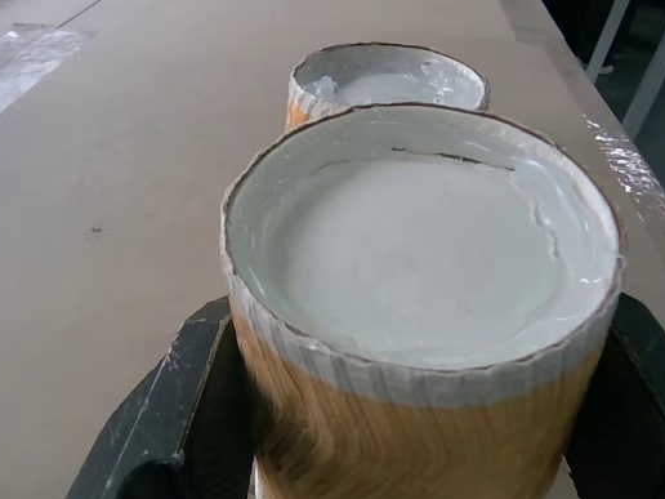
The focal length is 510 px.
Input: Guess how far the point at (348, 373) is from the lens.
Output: It's 5.7 centimeters away.
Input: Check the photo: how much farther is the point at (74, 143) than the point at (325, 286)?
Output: Depth difference is 19.6 centimeters.
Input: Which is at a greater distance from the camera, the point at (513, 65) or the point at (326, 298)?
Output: The point at (513, 65) is farther.
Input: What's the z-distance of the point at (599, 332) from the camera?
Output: Roughly 6.4 centimeters.
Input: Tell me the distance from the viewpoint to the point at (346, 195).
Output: Maybe 8.1 centimeters.
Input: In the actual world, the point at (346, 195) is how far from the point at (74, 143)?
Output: It's about 23.0 centimeters.
